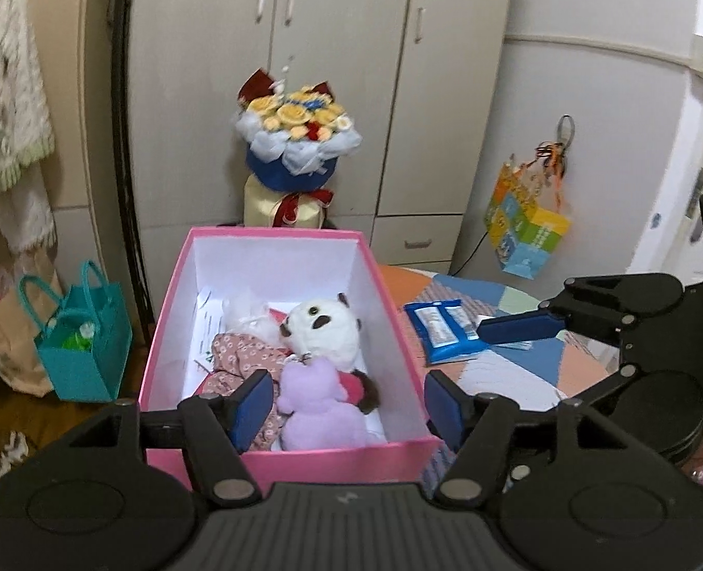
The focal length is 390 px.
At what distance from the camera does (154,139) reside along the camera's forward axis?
833 millimetres

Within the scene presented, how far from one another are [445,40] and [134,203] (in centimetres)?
98.9

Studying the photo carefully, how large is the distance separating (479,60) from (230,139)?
772 millimetres

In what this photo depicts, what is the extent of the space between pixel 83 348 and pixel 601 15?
61.28 inches

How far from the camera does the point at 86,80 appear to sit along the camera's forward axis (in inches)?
30.21

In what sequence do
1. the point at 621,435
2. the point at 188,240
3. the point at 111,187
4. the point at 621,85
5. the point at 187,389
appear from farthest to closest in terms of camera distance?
the point at 111,187 → the point at 621,85 → the point at 188,240 → the point at 187,389 → the point at 621,435

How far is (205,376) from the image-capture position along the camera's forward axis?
1.258ft

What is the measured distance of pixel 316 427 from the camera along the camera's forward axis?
0.998ft

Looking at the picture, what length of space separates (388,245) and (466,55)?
0.671 metres

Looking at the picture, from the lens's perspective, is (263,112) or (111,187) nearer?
(263,112)

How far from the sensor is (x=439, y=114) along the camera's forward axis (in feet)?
3.484

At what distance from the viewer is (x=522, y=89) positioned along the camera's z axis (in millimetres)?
985

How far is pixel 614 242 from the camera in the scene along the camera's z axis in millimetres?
726

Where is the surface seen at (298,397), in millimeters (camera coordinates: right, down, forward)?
(-45, 95, 316)

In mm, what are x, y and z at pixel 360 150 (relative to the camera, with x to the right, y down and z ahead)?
(27, -385, 1052)

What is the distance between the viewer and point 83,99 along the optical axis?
77.7 centimetres

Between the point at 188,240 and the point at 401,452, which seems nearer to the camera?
the point at 401,452
